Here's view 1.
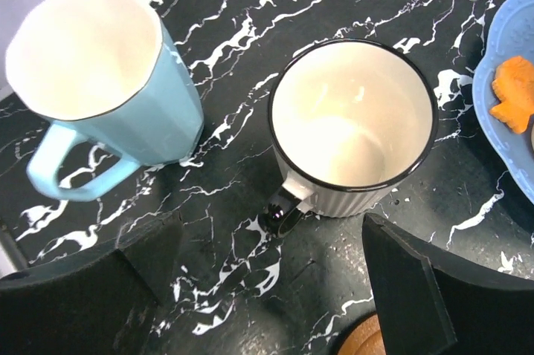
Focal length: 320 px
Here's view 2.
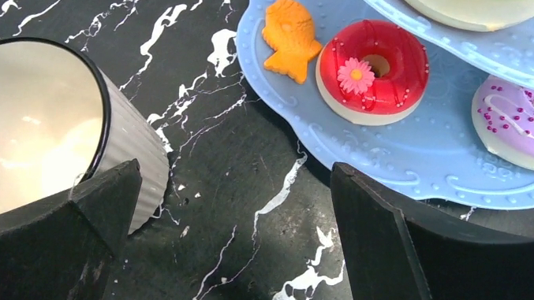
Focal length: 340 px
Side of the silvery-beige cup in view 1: right.
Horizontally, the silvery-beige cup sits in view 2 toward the left.
